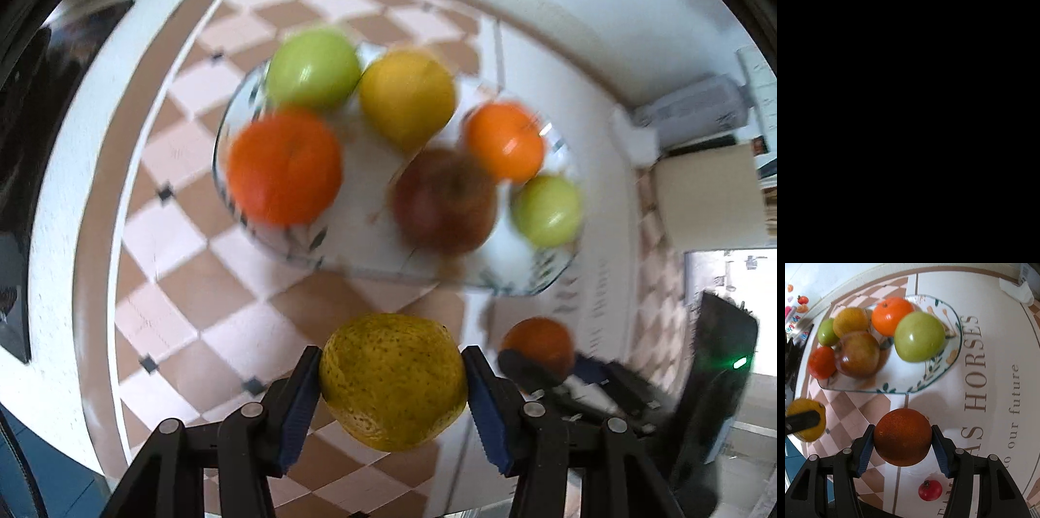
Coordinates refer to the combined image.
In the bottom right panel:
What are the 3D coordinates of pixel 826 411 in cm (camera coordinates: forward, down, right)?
(20.2, 4.2, -17.6)

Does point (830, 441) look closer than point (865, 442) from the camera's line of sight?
No

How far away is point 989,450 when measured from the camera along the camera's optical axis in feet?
0.379

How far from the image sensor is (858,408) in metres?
0.177

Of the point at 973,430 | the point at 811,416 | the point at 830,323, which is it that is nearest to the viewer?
the point at 811,416

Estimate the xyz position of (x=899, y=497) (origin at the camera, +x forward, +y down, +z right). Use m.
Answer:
(0.135, 0.166, -0.016)

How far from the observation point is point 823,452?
19.4 centimetres

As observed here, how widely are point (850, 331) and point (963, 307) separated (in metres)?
0.183

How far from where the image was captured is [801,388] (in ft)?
0.845

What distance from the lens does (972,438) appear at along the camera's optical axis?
0.412 feet

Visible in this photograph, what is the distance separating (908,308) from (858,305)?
0.199 meters

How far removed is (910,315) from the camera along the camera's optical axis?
0.106 meters

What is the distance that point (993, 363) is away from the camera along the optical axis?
130 mm

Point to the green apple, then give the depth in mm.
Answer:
[919,336], 104 mm

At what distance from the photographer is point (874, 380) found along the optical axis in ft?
0.529

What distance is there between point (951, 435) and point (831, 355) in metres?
0.219

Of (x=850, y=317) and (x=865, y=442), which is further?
(x=850, y=317)

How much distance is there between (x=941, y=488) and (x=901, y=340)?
176 mm
